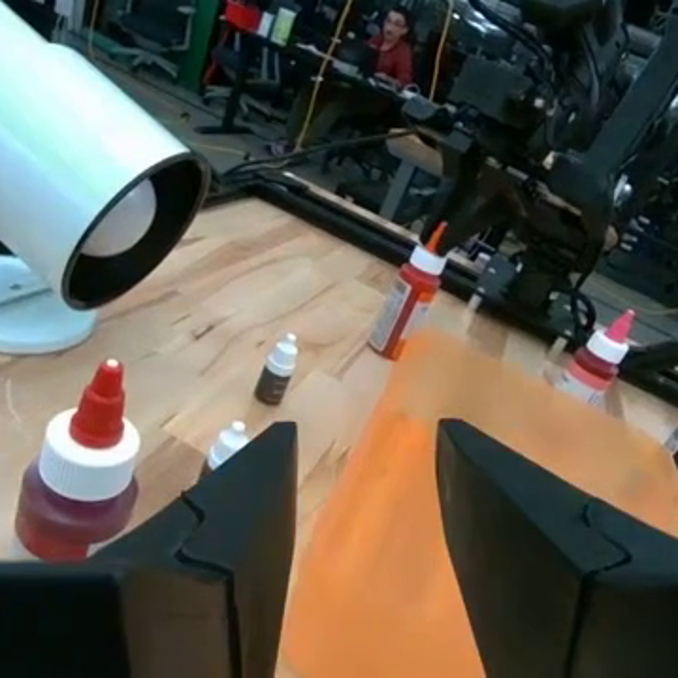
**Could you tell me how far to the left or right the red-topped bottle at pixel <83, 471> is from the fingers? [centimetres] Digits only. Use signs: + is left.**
7.6

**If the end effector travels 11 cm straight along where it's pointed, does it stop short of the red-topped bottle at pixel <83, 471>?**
No.

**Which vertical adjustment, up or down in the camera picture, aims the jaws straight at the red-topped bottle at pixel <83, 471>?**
down

